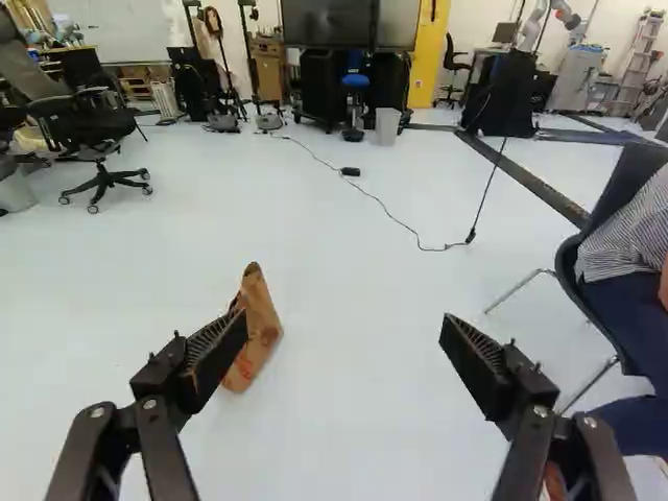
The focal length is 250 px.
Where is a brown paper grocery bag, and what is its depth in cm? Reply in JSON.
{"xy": [260, 325], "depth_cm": 100.4}
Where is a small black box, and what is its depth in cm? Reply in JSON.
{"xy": [349, 171], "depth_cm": 252.1}
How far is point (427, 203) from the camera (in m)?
2.140
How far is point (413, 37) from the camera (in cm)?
381.4
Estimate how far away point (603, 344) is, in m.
1.124
